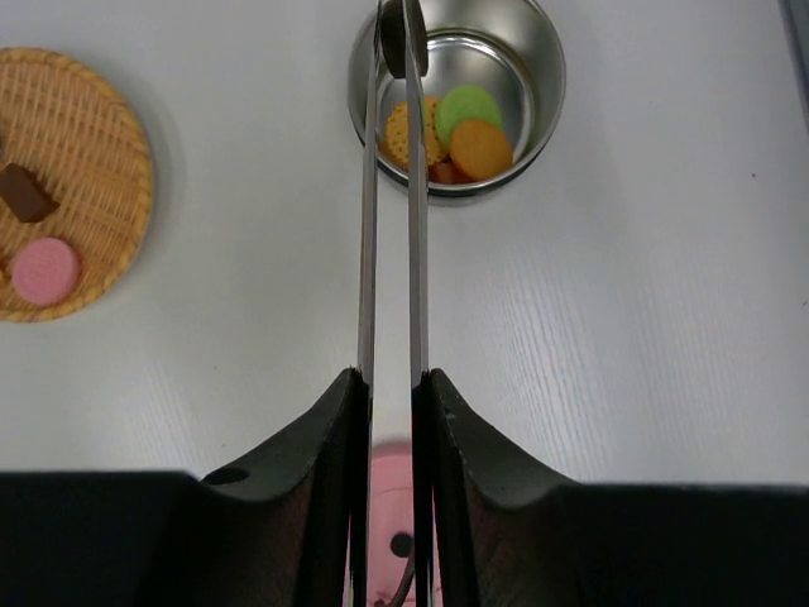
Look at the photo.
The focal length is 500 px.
I need the width of the pink cookie at (46,266). I need it in mm.

45 mm.

